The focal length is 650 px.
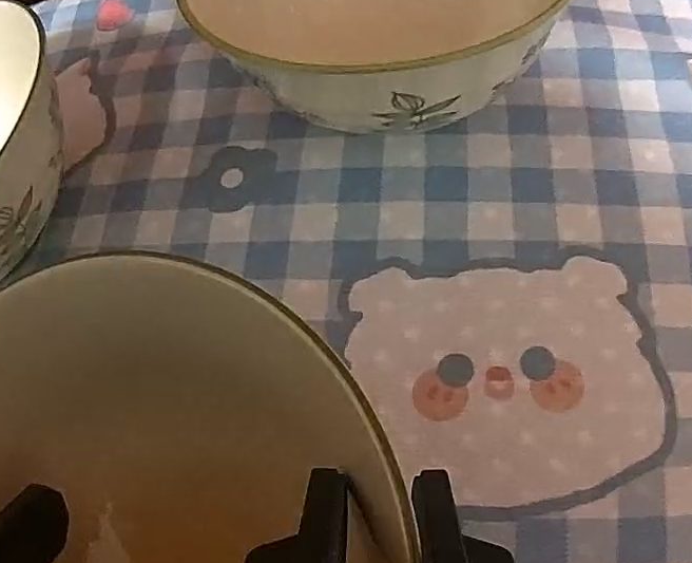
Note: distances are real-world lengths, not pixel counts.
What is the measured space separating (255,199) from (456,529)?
0.153m

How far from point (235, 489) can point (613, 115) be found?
0.587 feet

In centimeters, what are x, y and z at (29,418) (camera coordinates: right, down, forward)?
(-7.4, 3.0, 13.5)

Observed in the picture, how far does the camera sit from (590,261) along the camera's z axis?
0.630 ft

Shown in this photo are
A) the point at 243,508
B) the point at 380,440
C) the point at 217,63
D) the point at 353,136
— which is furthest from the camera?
the point at 217,63

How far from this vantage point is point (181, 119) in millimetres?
246

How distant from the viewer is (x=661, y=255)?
0.620ft

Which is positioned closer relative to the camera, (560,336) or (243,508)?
(243,508)

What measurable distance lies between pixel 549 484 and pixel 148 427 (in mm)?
106

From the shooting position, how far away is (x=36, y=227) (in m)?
0.200

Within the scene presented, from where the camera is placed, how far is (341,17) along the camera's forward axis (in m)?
0.218

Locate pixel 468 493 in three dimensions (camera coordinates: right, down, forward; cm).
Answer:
(3.3, 5.7, 16.8)

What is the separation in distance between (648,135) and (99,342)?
18.9 centimetres

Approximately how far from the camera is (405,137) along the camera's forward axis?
22.4cm

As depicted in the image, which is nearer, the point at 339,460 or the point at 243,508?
the point at 339,460

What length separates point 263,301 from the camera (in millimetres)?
111

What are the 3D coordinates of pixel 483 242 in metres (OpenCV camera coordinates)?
(0.043, -0.012, 0.201)

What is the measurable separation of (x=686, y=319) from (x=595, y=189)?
0.053 meters

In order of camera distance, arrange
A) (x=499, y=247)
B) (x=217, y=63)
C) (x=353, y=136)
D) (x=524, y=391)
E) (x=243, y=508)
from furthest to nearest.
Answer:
(x=217, y=63)
(x=353, y=136)
(x=499, y=247)
(x=524, y=391)
(x=243, y=508)

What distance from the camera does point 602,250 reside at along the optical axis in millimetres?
193

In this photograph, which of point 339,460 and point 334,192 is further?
point 334,192

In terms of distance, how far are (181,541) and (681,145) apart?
203 mm

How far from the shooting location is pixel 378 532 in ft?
0.320
